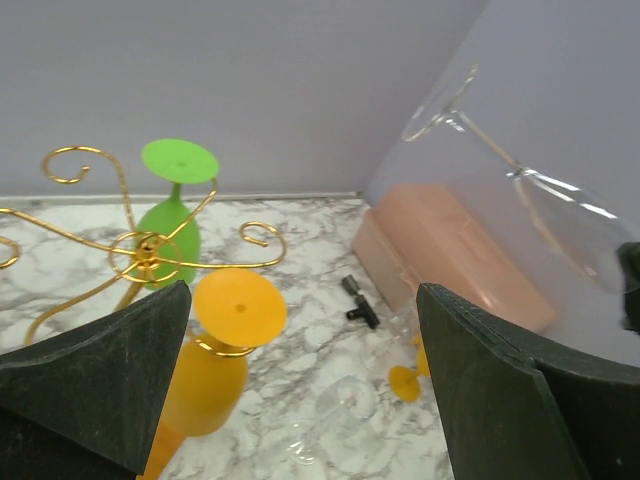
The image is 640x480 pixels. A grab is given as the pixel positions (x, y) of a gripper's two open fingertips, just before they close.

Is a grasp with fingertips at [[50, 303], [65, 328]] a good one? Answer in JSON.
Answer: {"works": true}

